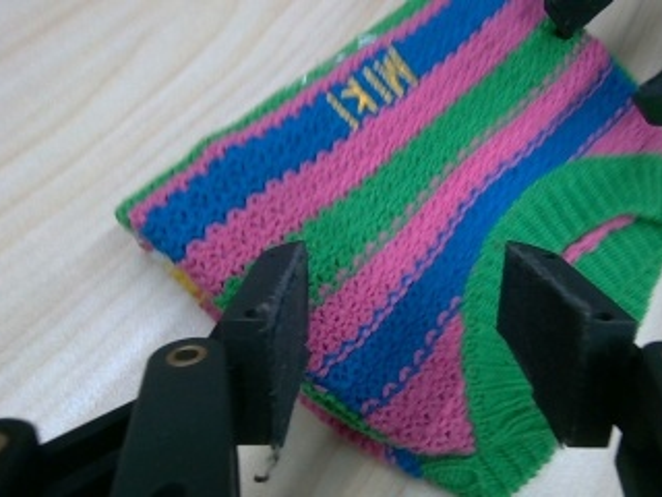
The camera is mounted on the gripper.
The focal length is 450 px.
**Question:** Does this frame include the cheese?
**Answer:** No.

**Question:** i need the depth for the knit near (414, 197)
(Unit: centimetres) Just the number. Answer "none" if you can't see it.
**Answer:** 14

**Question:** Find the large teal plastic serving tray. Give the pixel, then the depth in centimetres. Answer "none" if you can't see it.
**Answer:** none

